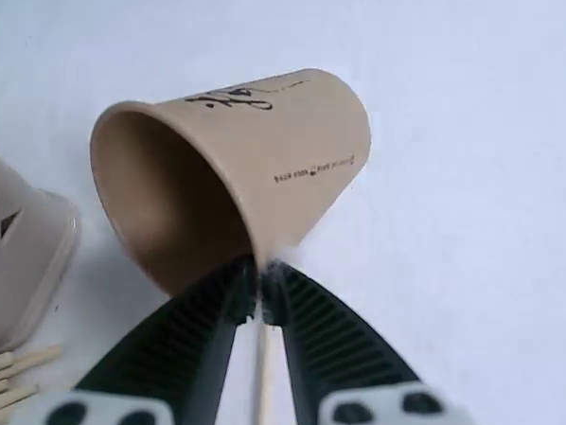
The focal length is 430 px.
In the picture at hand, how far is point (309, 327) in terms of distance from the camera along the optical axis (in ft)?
0.337

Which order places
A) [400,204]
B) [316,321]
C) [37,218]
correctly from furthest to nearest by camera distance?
[400,204]
[37,218]
[316,321]

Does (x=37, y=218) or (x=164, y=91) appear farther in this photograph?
(x=164, y=91)

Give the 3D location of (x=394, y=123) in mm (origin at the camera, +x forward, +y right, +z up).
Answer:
(219, 57, 45)

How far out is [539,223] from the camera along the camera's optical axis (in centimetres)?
20.6

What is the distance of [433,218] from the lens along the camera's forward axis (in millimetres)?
204

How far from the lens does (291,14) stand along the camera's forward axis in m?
0.237

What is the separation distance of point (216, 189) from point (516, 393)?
0.155 m

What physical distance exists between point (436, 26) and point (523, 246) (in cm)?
12.9

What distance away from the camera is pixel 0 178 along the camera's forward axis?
0.149m

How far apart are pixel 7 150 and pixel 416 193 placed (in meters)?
0.198

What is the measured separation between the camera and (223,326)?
4.22 inches

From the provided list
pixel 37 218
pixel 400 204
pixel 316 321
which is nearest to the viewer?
pixel 316 321

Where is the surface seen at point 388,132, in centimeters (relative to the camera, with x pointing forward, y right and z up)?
(21.7, 5.4, 4.0)

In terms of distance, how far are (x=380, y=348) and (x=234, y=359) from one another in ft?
0.333

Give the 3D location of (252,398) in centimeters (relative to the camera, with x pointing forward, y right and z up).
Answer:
(17.7, -1.3, -7.7)

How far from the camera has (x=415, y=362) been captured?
0.184 m

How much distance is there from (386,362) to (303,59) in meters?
0.179

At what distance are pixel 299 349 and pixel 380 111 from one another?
15.7cm

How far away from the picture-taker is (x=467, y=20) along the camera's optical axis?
242 mm

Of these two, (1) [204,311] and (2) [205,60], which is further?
(2) [205,60]

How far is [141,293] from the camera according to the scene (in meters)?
0.187

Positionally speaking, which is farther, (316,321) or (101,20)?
(101,20)
